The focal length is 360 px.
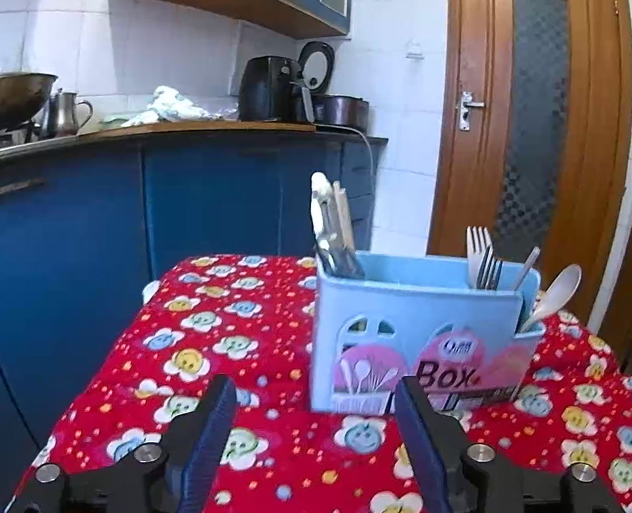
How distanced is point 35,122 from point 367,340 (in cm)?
105.2

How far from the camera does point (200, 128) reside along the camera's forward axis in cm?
71.2

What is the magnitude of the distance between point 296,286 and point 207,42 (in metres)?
1.247

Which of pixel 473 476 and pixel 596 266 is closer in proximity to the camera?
pixel 473 476

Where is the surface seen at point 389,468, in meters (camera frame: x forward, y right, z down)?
(0.200, 0.048, 0.136)

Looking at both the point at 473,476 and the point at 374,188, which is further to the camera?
the point at 374,188

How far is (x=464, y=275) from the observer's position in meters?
0.288

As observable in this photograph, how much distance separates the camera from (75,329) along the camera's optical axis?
569 mm

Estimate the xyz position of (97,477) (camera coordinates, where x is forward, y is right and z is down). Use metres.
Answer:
(0.060, -0.051, 0.049)

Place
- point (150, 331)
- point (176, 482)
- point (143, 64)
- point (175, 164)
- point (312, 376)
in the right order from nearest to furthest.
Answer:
1. point (176, 482)
2. point (312, 376)
3. point (150, 331)
4. point (175, 164)
5. point (143, 64)

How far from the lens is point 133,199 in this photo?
0.642 metres

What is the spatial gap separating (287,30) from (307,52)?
0.628 feet

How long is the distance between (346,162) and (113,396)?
1.259 meters

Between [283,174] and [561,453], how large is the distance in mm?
987

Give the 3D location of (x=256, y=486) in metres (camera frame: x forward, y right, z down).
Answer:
(0.182, -0.036, 0.137)

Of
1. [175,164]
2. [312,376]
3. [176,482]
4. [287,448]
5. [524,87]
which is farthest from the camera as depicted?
[524,87]

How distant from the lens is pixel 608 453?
18.4cm

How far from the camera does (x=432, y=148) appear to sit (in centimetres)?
153.1

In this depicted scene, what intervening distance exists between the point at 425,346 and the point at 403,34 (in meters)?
1.671

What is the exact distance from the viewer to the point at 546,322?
39.6cm

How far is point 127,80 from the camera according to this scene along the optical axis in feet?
3.268

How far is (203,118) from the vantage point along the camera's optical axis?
741 mm

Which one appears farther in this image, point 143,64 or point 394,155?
point 394,155
